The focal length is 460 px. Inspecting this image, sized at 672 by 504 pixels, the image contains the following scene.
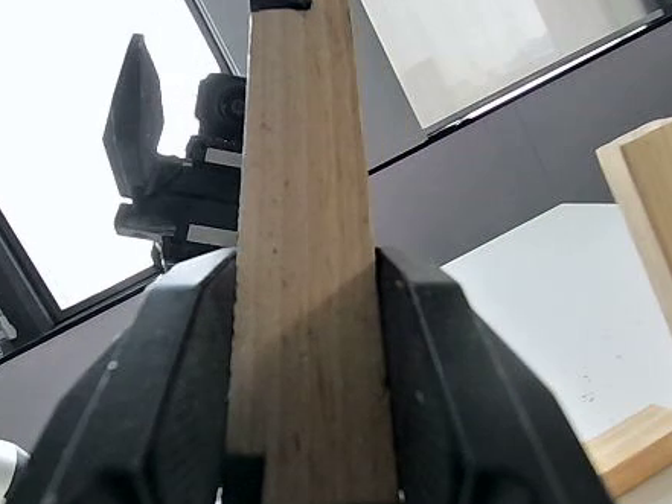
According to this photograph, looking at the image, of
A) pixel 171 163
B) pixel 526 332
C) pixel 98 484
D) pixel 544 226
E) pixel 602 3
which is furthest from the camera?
pixel 602 3

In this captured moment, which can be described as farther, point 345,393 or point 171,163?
point 171,163

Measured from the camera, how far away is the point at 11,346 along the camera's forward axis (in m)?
1.422

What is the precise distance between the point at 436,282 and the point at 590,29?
1.988 m

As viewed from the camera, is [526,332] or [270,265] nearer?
[270,265]

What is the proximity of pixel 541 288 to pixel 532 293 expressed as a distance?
0.044 ft

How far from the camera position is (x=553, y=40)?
5.422 ft

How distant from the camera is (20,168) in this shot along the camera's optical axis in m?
1.443

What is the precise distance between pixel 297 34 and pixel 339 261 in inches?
2.75

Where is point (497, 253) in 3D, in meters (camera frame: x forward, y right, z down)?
(0.854, 0.294, 0.002)

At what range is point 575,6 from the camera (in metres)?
1.651

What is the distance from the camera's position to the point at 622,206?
242 millimetres

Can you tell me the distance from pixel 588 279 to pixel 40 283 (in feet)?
5.064

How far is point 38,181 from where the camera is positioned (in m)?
1.456

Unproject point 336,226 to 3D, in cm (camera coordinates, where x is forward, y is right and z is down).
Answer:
(10.3, 0.0, -0.6)

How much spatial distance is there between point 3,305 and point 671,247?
170.0cm

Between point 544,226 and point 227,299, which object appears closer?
point 227,299

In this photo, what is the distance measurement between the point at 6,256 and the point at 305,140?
5.405 ft

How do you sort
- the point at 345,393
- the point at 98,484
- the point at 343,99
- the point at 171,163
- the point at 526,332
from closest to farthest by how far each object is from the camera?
the point at 98,484
the point at 345,393
the point at 343,99
the point at 171,163
the point at 526,332

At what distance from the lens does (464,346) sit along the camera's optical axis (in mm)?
67

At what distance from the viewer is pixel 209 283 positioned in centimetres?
8.1

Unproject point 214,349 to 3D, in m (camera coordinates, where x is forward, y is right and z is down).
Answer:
(0.080, -0.021, 0.017)

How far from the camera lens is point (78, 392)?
63 millimetres
